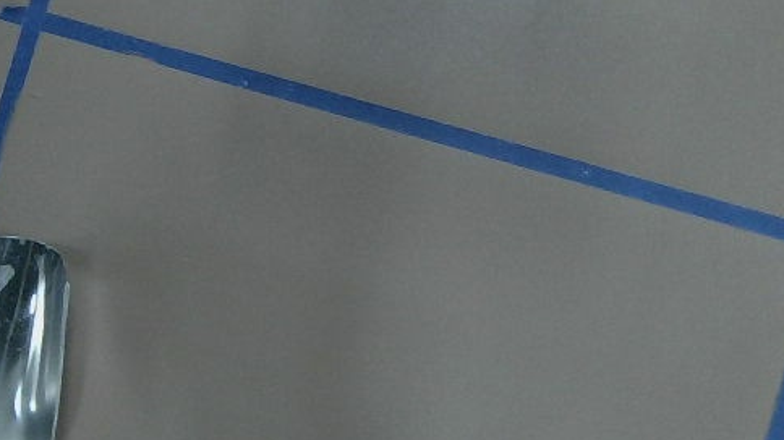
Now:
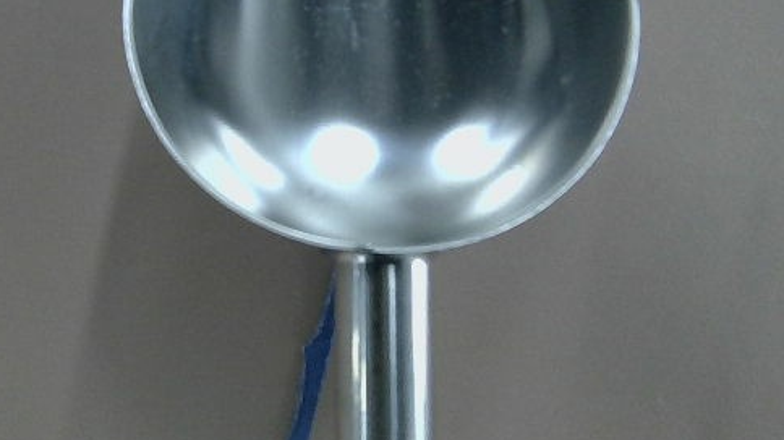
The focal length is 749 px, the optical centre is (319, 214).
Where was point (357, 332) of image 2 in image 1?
moved
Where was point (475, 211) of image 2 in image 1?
moved
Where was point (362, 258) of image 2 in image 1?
moved
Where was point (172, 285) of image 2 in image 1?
out of view
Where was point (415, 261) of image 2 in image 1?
moved
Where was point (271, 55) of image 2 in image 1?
out of view
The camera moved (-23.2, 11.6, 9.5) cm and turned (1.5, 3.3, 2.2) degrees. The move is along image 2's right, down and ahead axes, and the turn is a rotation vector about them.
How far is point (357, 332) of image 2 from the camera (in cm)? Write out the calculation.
In image 1: it moved, so can't triangulate
Depth ≈ 12.2 cm
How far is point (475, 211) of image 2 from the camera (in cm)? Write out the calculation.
In image 1: it moved, so can't triangulate
Depth ≈ 14.1 cm
